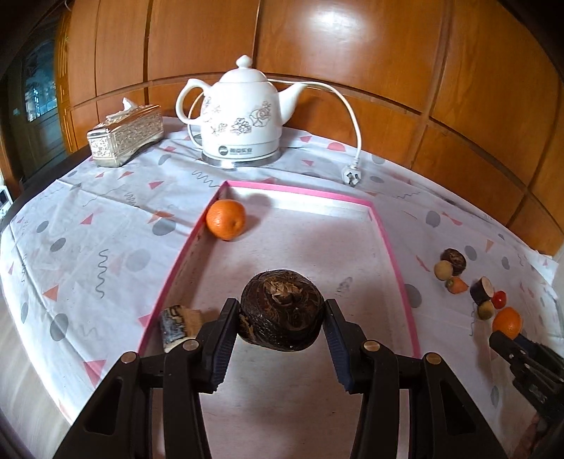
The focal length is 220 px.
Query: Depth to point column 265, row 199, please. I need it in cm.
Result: 26.0 centimetres
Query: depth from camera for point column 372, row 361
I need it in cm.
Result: 6.7 centimetres
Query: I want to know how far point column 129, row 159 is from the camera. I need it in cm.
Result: 35.6 centimetres
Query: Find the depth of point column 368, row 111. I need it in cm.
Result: 35.6 centimetres
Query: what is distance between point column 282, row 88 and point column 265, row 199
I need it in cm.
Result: 30.6 centimetres
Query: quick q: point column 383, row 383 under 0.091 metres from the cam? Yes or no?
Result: yes
